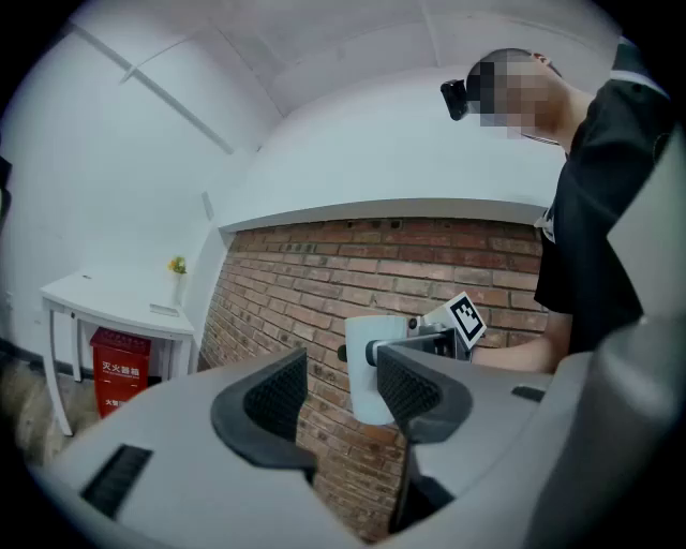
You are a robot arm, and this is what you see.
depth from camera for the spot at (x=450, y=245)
18.2 in
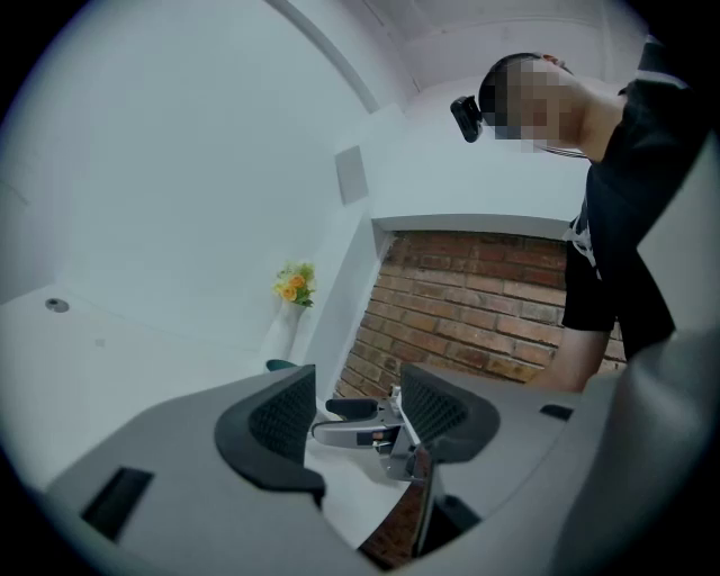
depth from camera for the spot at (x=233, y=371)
15.9 in
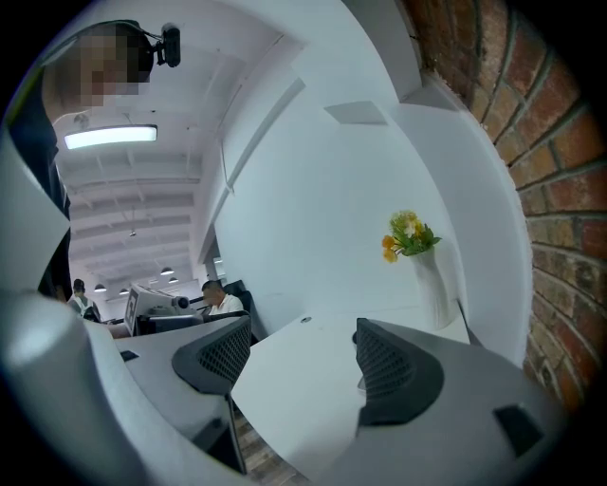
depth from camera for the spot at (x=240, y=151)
43.5 in
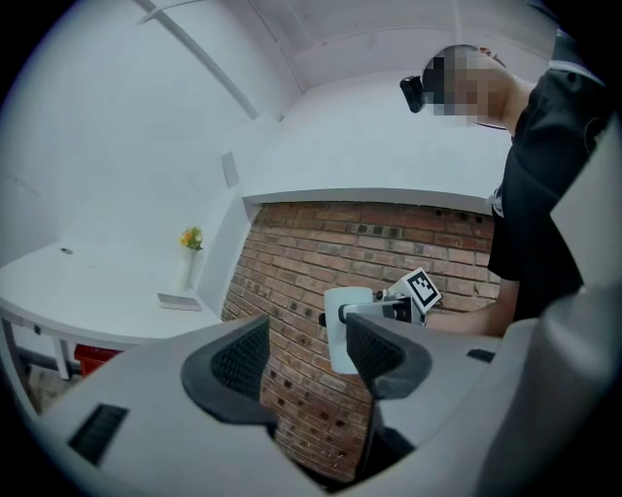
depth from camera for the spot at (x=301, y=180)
25.9 in
